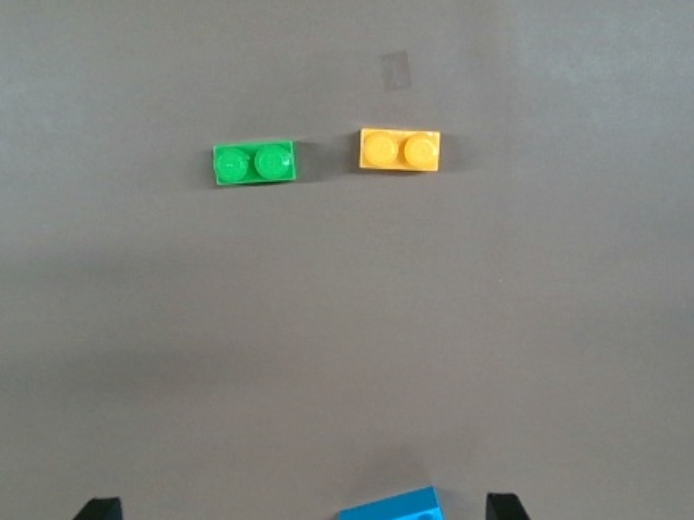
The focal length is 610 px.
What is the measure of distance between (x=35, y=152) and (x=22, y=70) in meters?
0.067

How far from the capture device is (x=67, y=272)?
53.2 centimetres

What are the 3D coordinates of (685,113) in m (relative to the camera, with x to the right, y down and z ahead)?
(0.286, -0.124, 0.517)

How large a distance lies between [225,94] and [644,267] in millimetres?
392

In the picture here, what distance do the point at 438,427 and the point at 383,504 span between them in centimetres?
8.9

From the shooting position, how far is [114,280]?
534 millimetres

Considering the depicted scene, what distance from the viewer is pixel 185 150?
51.7 centimetres

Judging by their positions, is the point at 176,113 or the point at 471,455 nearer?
the point at 176,113

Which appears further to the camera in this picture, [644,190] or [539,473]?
[539,473]

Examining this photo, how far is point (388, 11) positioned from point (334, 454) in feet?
1.279

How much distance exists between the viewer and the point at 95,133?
0.514 meters

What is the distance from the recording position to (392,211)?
20.79 inches

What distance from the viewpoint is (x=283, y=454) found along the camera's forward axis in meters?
0.564

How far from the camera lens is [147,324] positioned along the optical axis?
1.775 feet

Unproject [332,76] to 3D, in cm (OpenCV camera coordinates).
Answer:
(-1.2, -15.1, 50.9)

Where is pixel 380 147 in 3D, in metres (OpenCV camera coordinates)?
(0.026, -0.087, 0.477)

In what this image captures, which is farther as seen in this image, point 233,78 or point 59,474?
point 59,474

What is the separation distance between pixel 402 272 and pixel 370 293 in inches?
1.30

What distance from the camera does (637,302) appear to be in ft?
1.783

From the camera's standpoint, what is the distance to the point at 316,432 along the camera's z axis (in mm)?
560

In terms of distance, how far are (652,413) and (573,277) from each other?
153 mm
